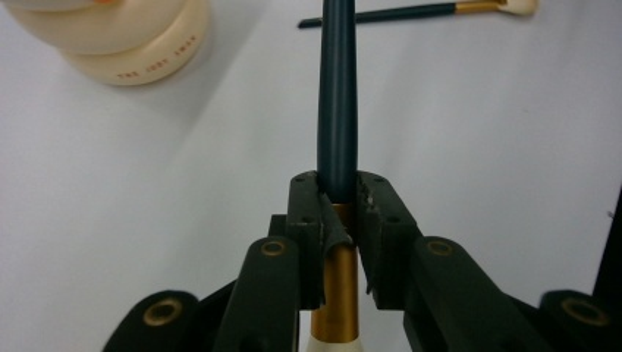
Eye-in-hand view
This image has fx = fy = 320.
**How far is the surface at <99, 123> from where the picture was taken in cm? Roughly is fine. Reply in plain English.**
The estimated depth of the surface at <99, 123> from the camera is 21 centimetres.

**From where this photo was taken, how far away is the surface at <101, 46> in cm? Roughly is fine. Reply in plain English.**
The scene depth at the surface at <101, 46> is 17 centimetres.

**the depth at the surface at <99, 71> in cm? Roughly is fine. Reply in plain English.**
In this image, the depth of the surface at <99, 71> is roughly 19 centimetres.

**How far does the surface at <125, 37> lie from the point of view of this shot in cm? Roughly is fine. Reply in plain English.**
The camera sees the surface at <125, 37> at a depth of 17 centimetres.

**Guess how far the surface at <411, 166> is from the lens. I need it in cm. Roughly is fine. Reply in plain English.**
The camera sees the surface at <411, 166> at a depth of 20 centimetres.

